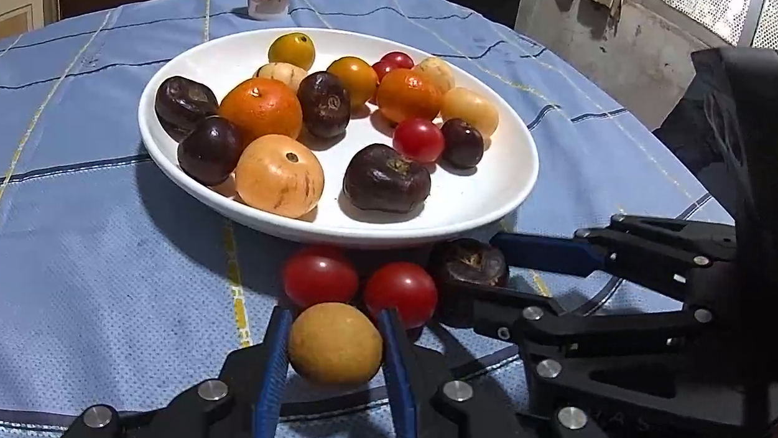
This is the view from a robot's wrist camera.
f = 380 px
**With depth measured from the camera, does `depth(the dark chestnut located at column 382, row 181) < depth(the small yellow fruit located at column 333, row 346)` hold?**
no

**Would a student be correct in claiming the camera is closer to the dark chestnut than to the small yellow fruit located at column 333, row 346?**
no

